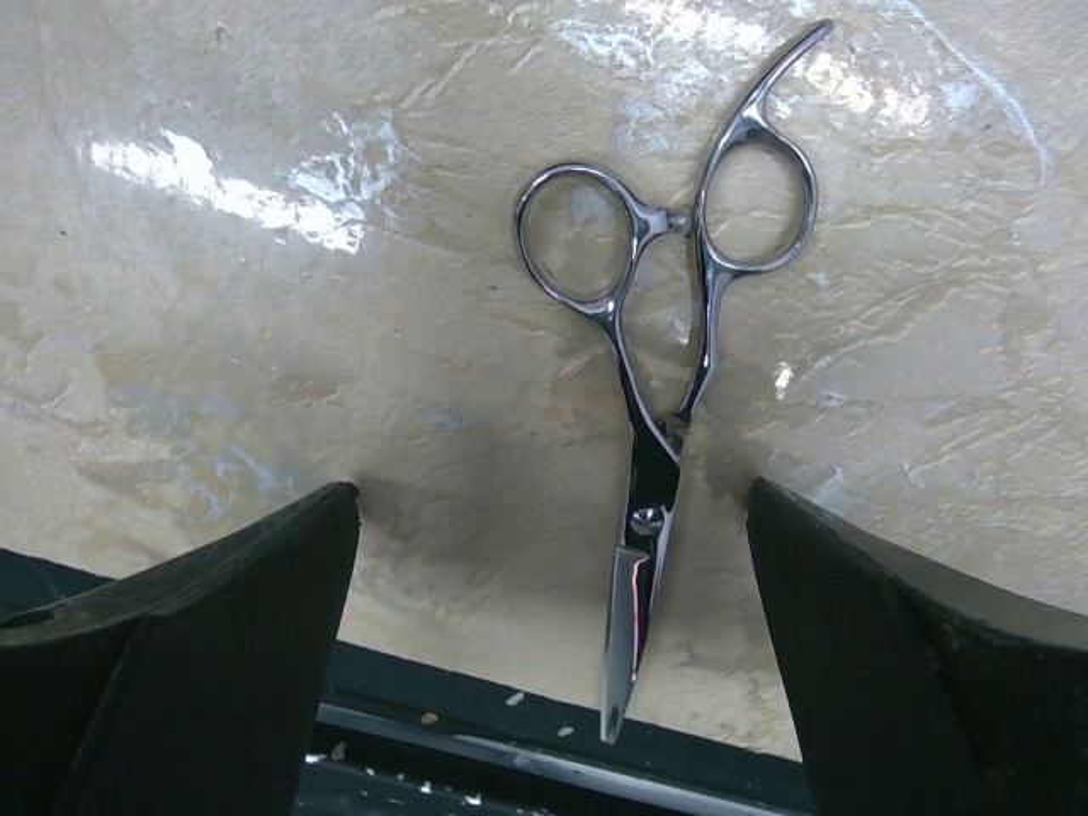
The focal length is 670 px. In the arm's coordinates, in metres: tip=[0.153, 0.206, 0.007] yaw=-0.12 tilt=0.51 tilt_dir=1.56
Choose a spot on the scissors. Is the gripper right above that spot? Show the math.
Scissors: at (655, 437)
Spot straight below the gripper: (552, 492)
Offset right in the image ~ 0.022 m
Offset up in the image ~ 0.015 m
Image right, in the arm's axes = (cos(yaw), sin(yaw)) = (cos(-0.12), sin(-0.12)) = (0.993, -0.120)
Image up, in the arm's axes = (-sin(yaw), cos(yaw)) = (0.120, 0.993)
Move = offset right * image right + offset up * image up = 0.022 * (0.993, -0.120) + 0.015 * (0.120, 0.993) = (0.024, 0.012) m
New position = tip + move = (0.153, 0.206) + (0.024, 0.012) = (0.177, 0.218) m
Length of the move = sqrt(0.024**2 + 0.012**2) = 0.027 m
Lined up (within 0.02 m)? 0.027 >= 0.02, so no
